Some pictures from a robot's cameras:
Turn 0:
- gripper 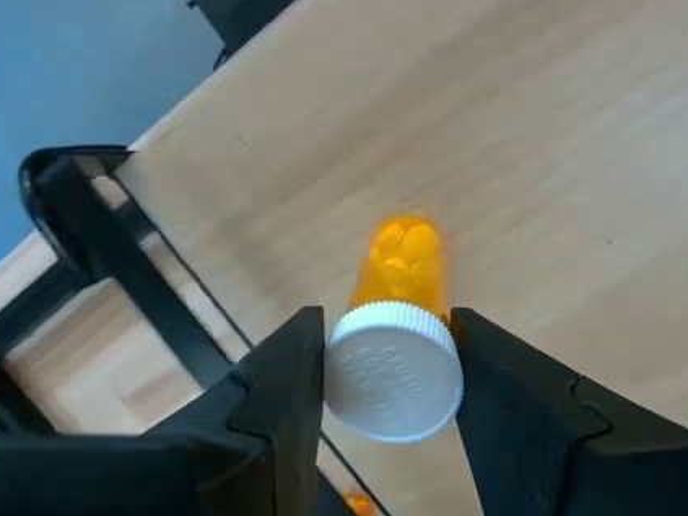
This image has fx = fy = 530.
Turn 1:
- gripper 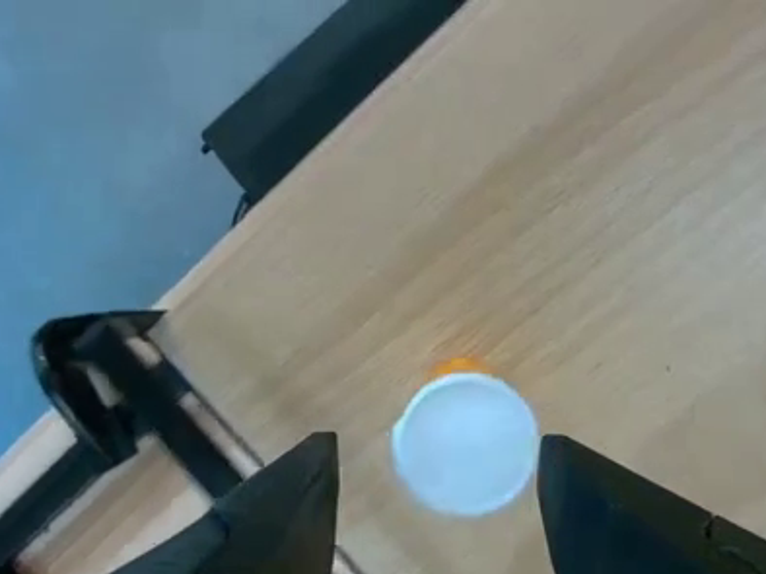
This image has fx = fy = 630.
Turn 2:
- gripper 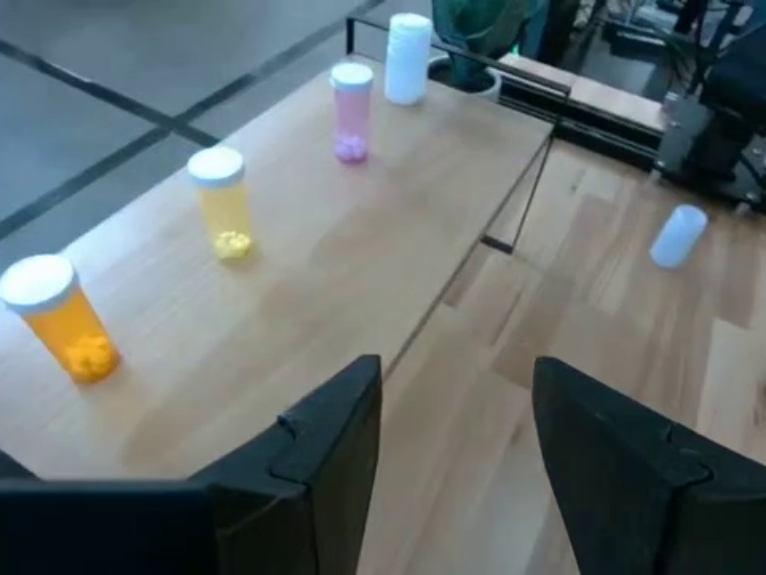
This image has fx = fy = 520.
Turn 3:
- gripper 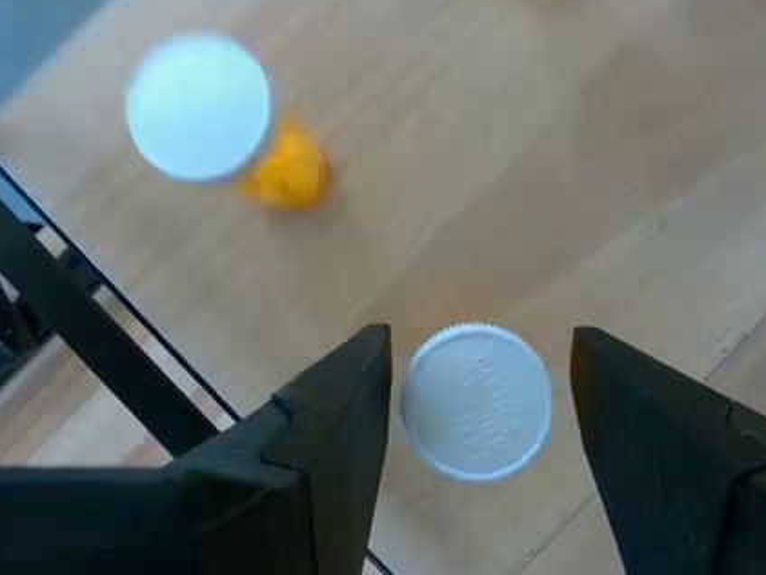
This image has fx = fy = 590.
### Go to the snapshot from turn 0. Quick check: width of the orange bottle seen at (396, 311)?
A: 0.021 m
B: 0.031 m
A: 0.021 m

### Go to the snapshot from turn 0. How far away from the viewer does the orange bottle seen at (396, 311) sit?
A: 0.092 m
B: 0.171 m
A: 0.092 m

